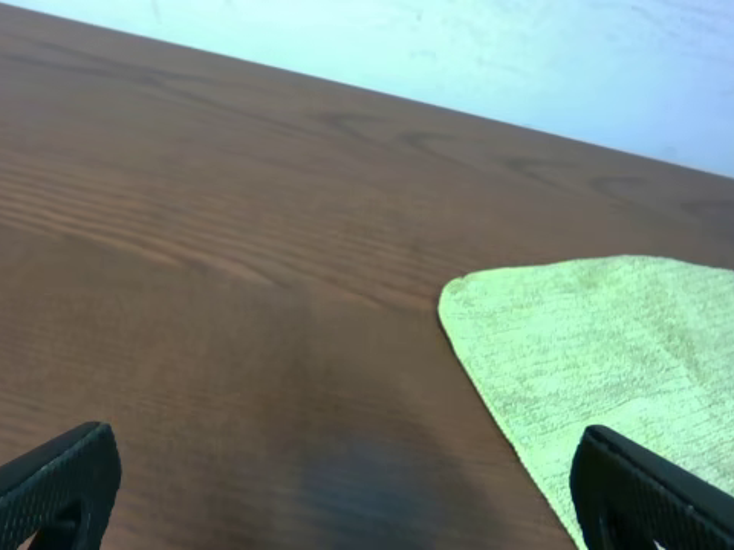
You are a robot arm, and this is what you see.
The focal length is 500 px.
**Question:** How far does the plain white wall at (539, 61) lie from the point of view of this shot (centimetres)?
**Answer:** 58

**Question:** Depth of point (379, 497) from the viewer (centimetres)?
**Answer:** 24

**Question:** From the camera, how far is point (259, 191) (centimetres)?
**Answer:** 39

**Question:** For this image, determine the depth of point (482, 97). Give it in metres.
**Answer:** 0.61

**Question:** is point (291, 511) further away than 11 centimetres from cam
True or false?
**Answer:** True.

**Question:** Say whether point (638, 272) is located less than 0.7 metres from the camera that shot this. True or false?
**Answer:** True.

